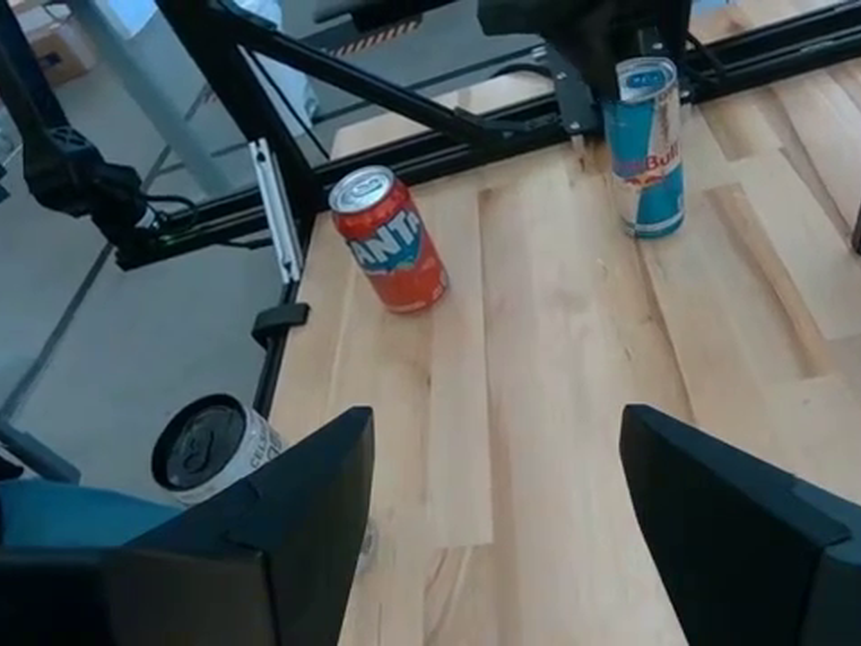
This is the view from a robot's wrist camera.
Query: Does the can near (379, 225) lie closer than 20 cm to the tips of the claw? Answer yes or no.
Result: No.
